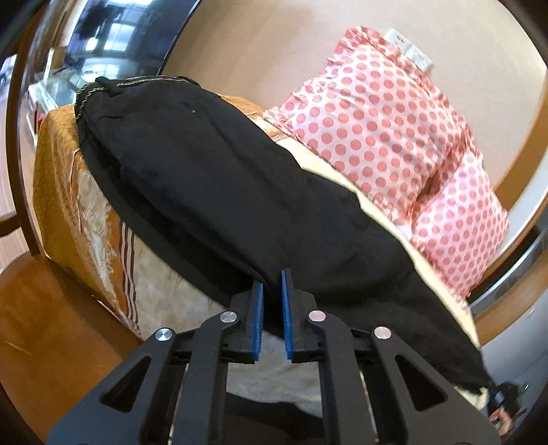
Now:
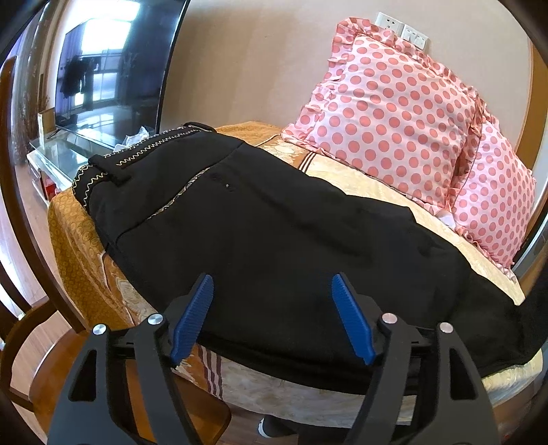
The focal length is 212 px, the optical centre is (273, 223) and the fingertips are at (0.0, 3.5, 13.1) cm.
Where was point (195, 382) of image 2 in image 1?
[117, 301]
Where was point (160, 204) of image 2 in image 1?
[137, 110]
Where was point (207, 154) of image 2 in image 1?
[187, 94]
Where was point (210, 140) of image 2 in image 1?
[193, 87]
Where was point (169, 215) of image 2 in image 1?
[141, 115]
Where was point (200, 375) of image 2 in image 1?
[119, 287]
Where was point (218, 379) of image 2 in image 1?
[133, 291]
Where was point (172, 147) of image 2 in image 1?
[160, 83]
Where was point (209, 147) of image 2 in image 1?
[190, 90]
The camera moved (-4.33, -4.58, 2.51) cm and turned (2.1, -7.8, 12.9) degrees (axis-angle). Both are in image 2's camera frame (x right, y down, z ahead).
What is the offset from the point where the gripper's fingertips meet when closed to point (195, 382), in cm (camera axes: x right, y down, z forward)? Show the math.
Same point in image 1: (117, 301)
Lens distortion: too large to triangulate
Depth ≈ 18.3 cm
Right of the camera ≈ -9.2 cm
Down from the camera ≈ 18.5 cm
Offset = (right, down, depth) - fingertips = (-9.2, 18.5, 18.3) - (0.0, 3.5, 13.1) = (-9.2, 15.0, 5.2) cm
Is that point where the fingertips would close? no
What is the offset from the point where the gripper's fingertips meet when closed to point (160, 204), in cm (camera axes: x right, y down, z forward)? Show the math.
Same point in image 1: (137, 110)
Lens distortion: too large to triangulate
Depth ≈ 13.9 cm
Right of the camera ≈ -8.3 cm
Down from the camera ≈ -1.4 cm
Offset = (right, down, depth) - fingertips = (-8.3, -1.4, 13.9) - (0.0, 3.5, 13.1) = (-8.3, -4.9, 0.8) cm
Is that point where the fingertips would close? no
